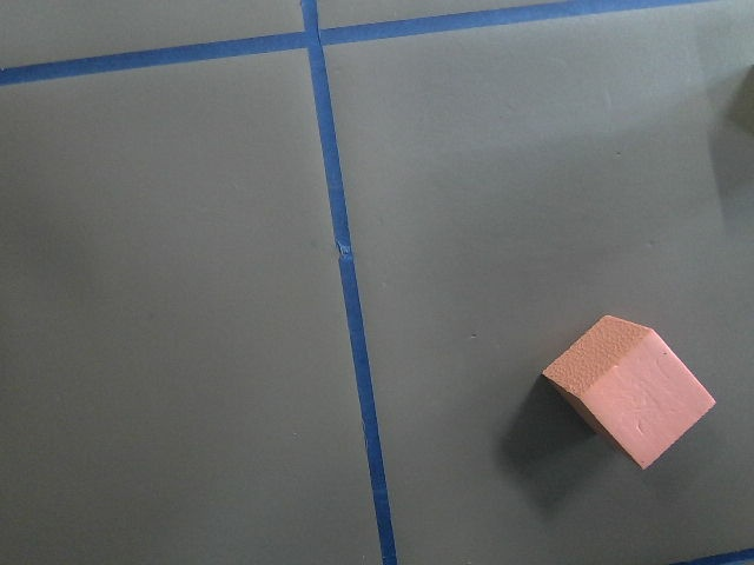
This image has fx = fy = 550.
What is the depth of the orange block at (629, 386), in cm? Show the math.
Real size ≈ 6.2 cm
Opposite edges: (591, 423), (669, 349)
Size in pixels = √((669 − 591)² + (423 − 349)²) = 108 px
Distance = focal length × real size / size in pixels = 550 × 6.2 / 108 = 31.6 cm
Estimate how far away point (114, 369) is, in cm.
34.7
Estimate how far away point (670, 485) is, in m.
0.385
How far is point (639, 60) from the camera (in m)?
0.358
